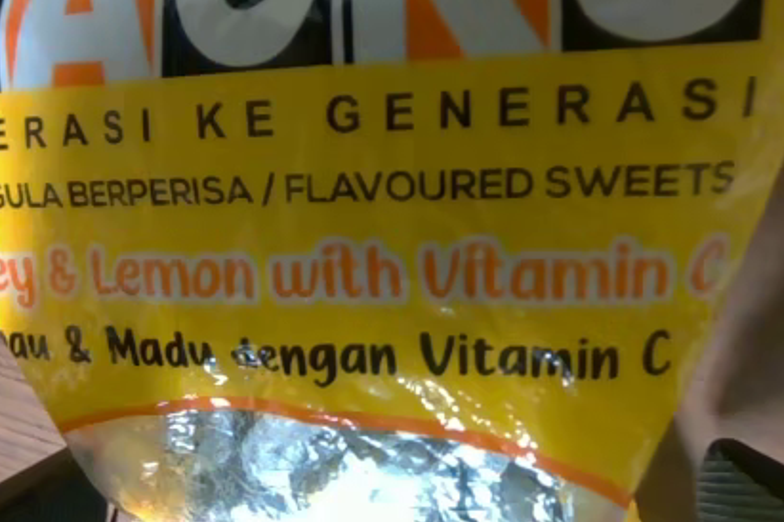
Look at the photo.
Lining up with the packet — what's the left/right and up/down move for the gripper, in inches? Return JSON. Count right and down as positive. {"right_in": -0.2, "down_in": -2.2}
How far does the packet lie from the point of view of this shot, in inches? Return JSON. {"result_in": 2.2}
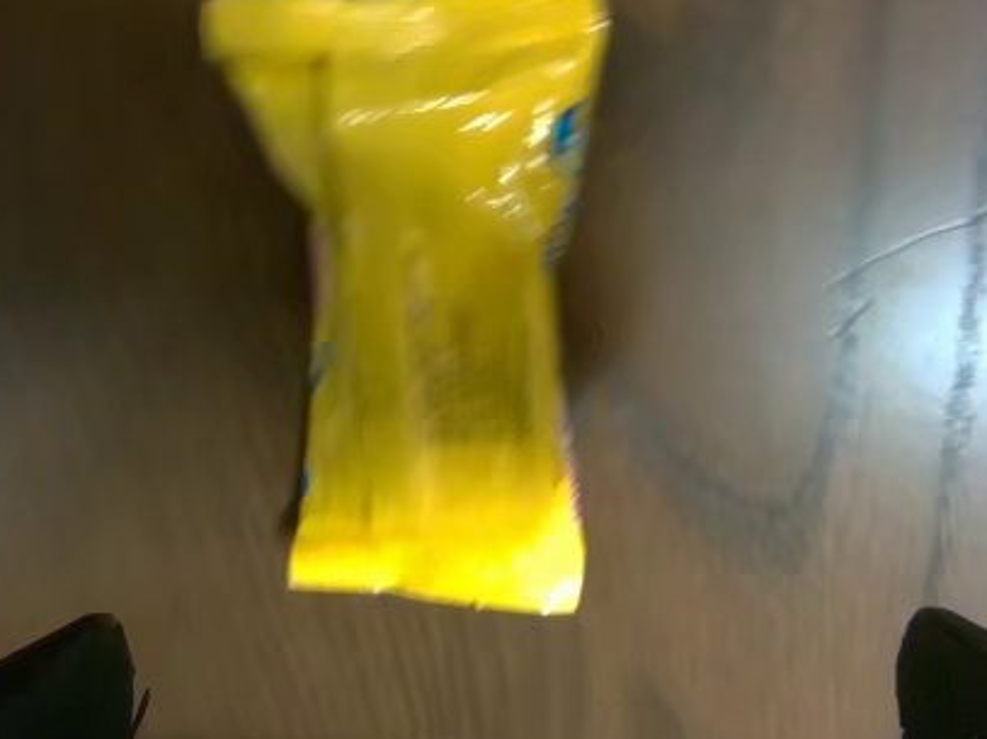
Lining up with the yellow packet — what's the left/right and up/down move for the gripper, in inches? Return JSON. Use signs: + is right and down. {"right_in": -0.6, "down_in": -2.4}
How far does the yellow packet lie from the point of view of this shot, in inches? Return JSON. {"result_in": 5.1}
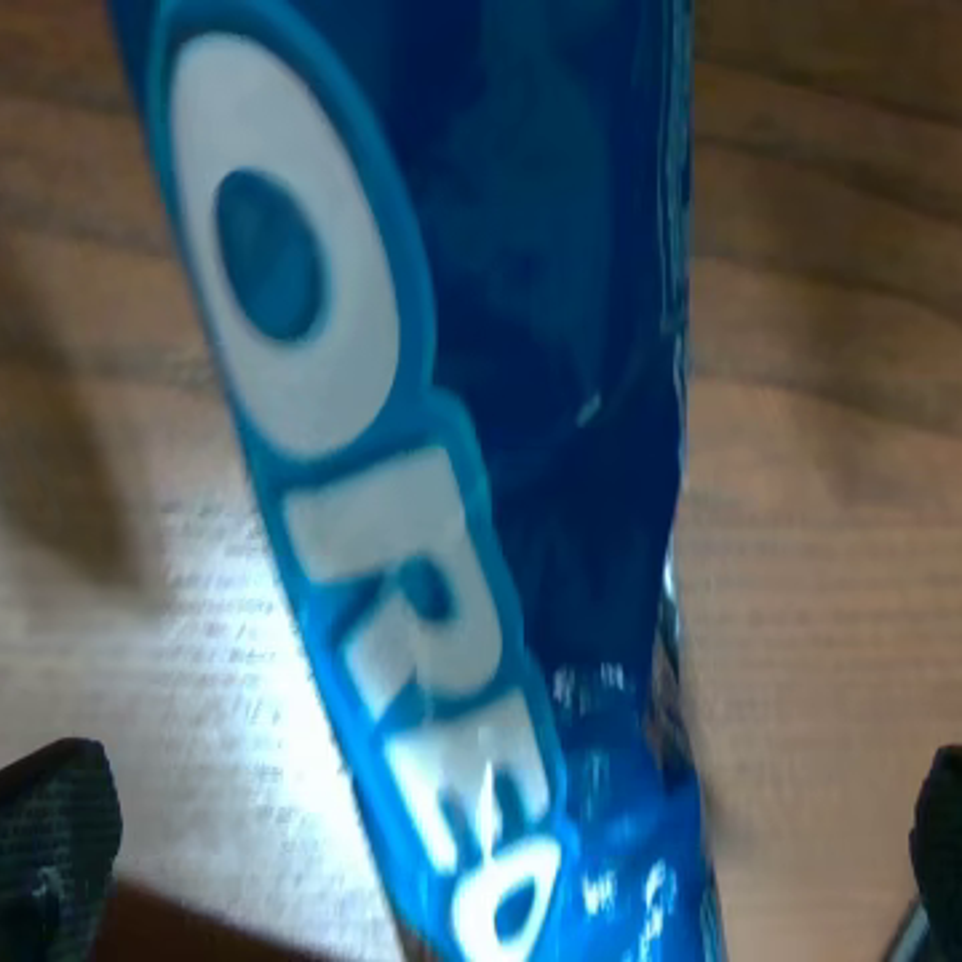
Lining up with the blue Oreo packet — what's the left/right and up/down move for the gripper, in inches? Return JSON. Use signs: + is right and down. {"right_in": -0.2, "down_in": -2.6}
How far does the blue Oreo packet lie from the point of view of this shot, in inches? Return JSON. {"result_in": 2.2}
